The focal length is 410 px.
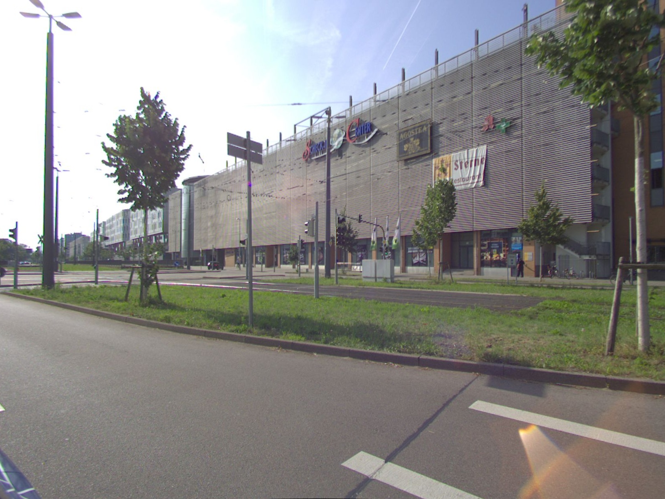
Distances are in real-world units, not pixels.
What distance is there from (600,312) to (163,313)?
11.0 m

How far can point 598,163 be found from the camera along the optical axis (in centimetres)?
3748

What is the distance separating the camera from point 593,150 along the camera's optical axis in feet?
121

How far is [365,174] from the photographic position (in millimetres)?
67578

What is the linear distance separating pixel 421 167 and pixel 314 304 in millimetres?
39785

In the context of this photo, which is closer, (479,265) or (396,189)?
(479,265)

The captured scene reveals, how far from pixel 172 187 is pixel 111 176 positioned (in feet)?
5.49

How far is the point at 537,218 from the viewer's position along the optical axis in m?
30.1

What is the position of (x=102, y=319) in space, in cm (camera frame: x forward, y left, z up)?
(968, 545, -161)

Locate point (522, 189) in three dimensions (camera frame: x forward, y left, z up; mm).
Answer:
(39490, -17881, 5491)

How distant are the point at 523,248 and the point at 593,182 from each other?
25.8 ft

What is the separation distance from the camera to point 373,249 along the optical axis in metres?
53.1

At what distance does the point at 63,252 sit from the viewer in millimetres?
47945

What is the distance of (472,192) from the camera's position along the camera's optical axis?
4412 cm

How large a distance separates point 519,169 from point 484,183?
4.13 metres

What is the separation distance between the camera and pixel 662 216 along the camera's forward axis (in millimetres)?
35668

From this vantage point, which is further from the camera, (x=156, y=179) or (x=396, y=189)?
(x=396, y=189)

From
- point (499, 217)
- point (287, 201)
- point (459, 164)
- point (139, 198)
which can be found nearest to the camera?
point (139, 198)

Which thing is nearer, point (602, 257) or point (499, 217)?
point (602, 257)

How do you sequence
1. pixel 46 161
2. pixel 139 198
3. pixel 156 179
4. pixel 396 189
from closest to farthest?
pixel 156 179 < pixel 139 198 < pixel 46 161 < pixel 396 189

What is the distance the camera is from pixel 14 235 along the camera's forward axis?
845 inches

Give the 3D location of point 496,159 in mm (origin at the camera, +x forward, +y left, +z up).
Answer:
(42169, -16421, 8836)

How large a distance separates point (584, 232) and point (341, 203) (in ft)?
108
